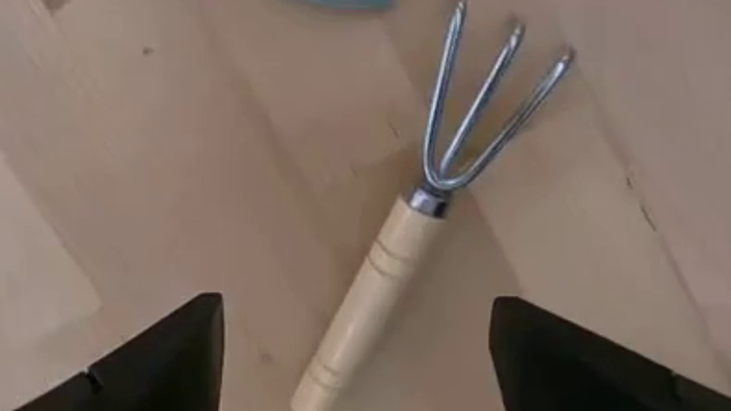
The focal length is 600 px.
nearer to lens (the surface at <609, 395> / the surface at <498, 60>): The surface at <609, 395>
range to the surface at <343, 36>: 194 mm
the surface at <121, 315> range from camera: 222 mm
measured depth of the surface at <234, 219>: 210 mm
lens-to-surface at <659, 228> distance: 205 mm
